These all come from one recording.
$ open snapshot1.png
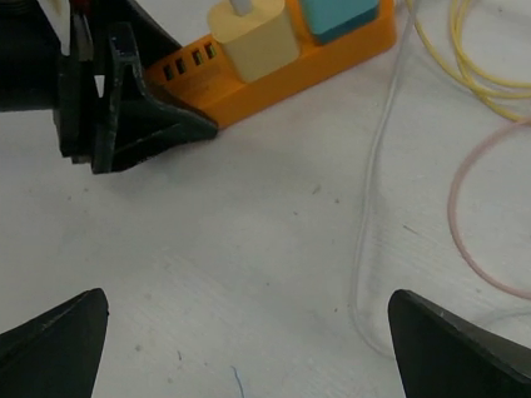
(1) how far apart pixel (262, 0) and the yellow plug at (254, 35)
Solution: 1.8 cm
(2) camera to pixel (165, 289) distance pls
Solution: 33.1 cm
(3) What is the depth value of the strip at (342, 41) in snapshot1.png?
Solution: 30.4 cm
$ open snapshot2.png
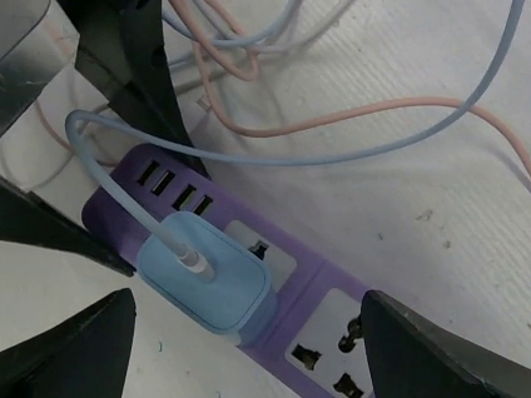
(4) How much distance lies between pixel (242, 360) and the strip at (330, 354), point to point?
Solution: 6.3 cm
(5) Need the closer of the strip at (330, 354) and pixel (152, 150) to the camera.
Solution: the strip at (330, 354)
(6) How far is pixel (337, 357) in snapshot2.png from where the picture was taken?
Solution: 17.7 cm
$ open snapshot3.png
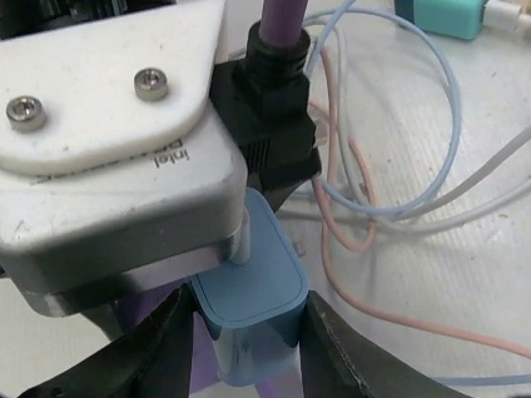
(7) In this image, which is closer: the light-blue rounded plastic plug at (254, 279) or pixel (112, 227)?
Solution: pixel (112, 227)
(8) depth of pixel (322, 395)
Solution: 9.6 cm
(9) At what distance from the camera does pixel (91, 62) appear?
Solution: 8.3 cm
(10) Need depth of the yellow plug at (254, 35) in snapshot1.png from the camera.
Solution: 27.4 cm
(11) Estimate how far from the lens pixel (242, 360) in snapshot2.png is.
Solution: 22.7 cm
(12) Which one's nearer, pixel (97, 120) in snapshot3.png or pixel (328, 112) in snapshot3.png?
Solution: pixel (97, 120) in snapshot3.png
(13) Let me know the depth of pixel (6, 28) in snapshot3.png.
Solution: 15.3 cm
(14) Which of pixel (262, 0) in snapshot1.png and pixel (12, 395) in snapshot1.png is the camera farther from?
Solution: pixel (262, 0) in snapshot1.png
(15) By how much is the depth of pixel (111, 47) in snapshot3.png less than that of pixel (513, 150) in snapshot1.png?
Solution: 20.8 cm
